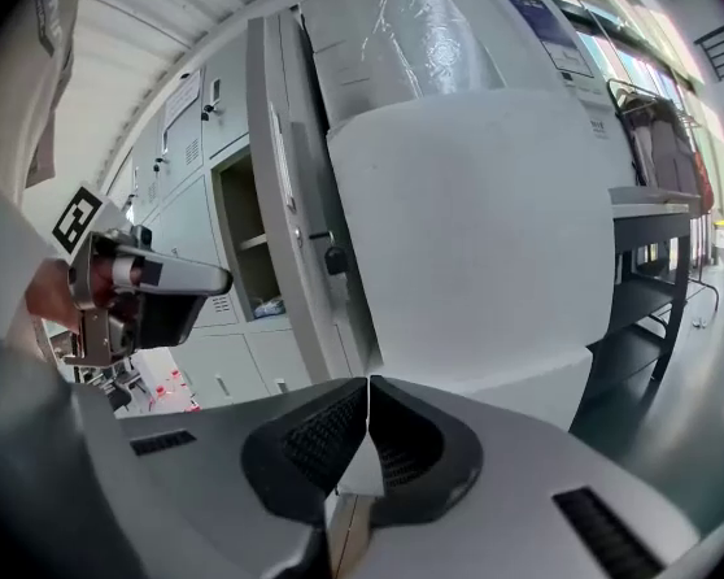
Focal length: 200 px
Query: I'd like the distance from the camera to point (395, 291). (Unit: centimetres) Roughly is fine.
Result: About 32 cm from the camera.
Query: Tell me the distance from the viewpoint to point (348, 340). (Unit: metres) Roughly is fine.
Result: Maybe 0.42 m.
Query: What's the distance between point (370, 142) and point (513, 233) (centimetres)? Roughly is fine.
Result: Somewhere around 26 cm.
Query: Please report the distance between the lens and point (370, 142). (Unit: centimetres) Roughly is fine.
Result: Maybe 26 cm.
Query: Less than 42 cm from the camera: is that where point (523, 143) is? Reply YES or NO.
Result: YES.
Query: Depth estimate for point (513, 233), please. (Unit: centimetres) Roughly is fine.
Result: Roughly 24 cm.
